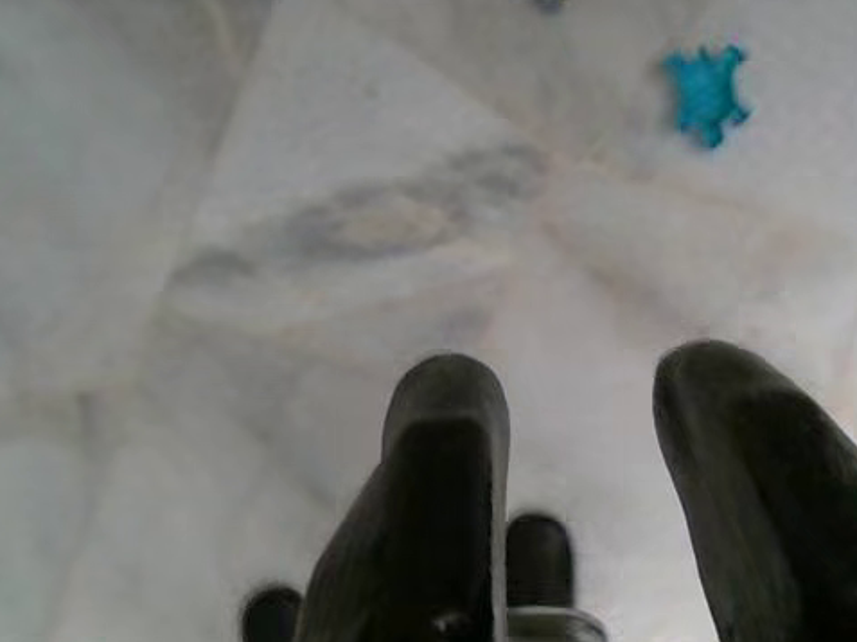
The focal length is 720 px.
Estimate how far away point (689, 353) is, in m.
0.09
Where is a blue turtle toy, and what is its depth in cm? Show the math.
Location: (706, 99)
Edge pixels: (705, 47), (711, 147)
Apparent size = sqrt((711 - 705)**2 + (147 - 47)**2) = 100 px
Actual size ~ 8.9 cm
Depth = focal length * actual size / apparent size = 720 * 8.9 / 100 = 64.1 cm
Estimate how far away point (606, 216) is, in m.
0.65
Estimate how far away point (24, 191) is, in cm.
76.5
